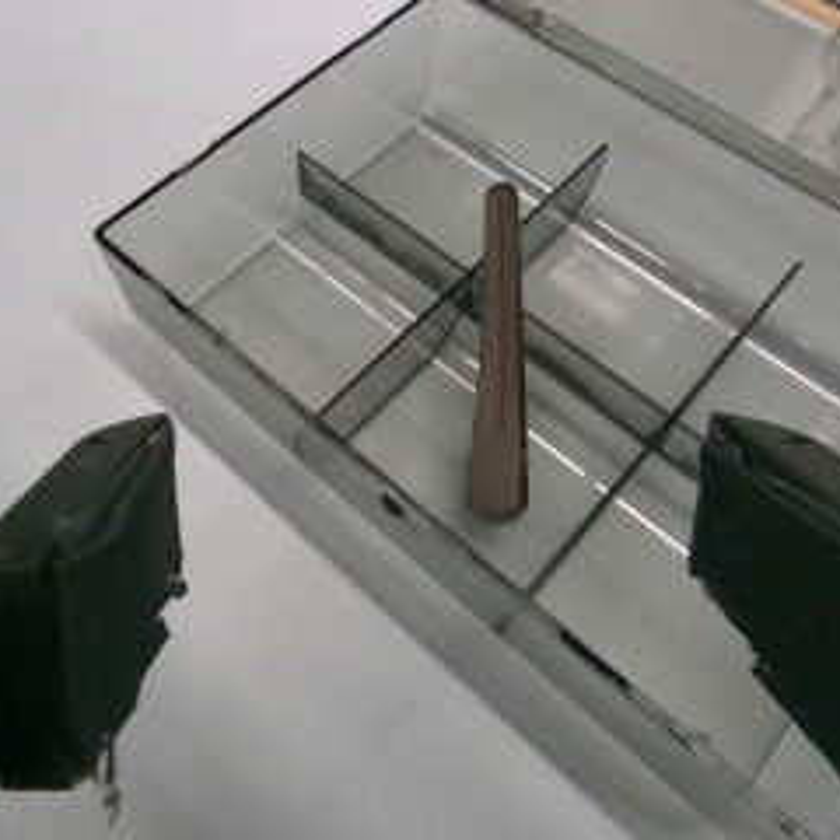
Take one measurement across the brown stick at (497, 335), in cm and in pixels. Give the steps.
Physical size ≈ 8.2 cm
Endpoints: (497, 187), (497, 519)
Apparent size = 519 - 187 = 332 px
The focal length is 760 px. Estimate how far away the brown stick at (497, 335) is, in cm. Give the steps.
Distance = focal length × physical size / apparent size = 760 × 8.2 / 332 = 18.8 cm
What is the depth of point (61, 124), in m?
0.24
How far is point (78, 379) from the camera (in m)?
0.20
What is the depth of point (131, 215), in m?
0.17
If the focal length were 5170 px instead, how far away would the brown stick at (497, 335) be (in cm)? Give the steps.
Distance = focal length × physical size / apparent size = 5170 × 8.2 / 332 = 127.7 cm
